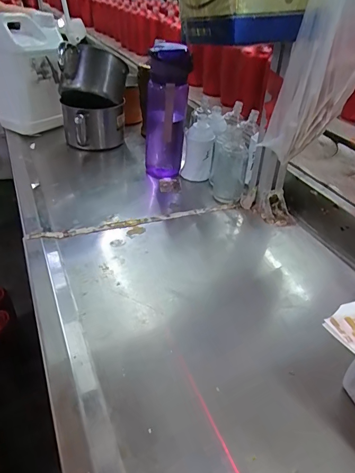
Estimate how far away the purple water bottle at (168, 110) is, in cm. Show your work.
Endpoints: (171, 42), (165, 178)
Actual size ≈ 25.0 cm
Size in pixels = √((171 − 165)² + (178 − 42)²) = 136 px
Focal length ≈ 370 px
Depth = focal length × actual size / size in pixels = 370 × 25.0 / 136 = 68.0 cm
